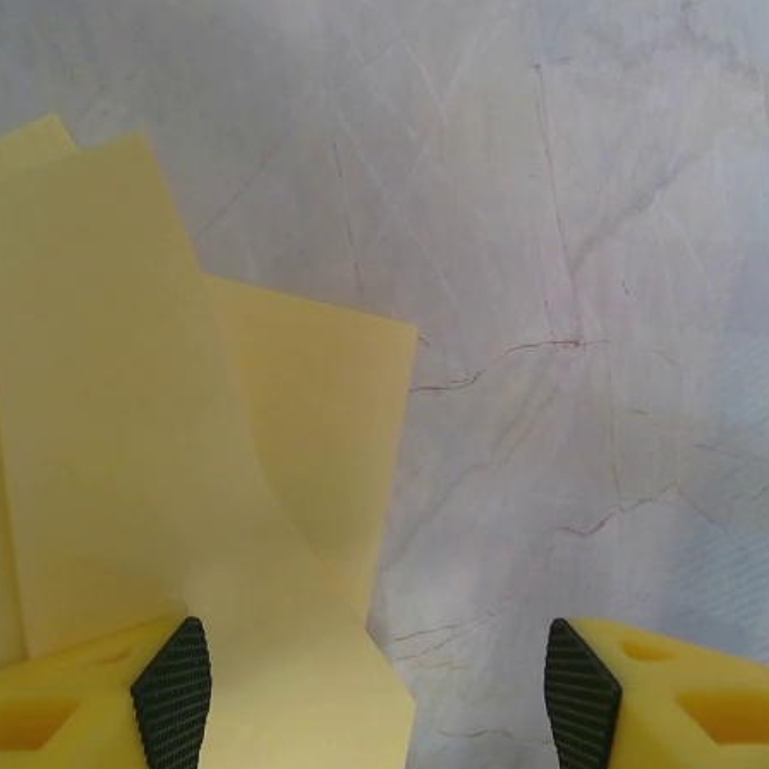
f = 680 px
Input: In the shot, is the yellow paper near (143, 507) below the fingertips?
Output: No.
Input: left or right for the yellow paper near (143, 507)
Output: Measured against the claw, the yellow paper near (143, 507) lies left.
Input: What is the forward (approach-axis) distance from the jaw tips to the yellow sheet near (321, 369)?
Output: Along the tool axis, the yellow sheet near (321, 369) sits beyond the tool tip by 2.5 cm.
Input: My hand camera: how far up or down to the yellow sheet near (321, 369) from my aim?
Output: In the tool frame, the yellow sheet near (321, 369)'s up/down displacement from the approach line is 3.2 cm up.
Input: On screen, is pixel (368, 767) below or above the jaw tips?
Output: Pixel (368, 767) appears below the jaw tips in the shot.
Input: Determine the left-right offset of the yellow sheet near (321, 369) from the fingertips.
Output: The lateral shift required before the jaws line up with the yellow sheet near (321, 369) is 0.8 cm to the left.
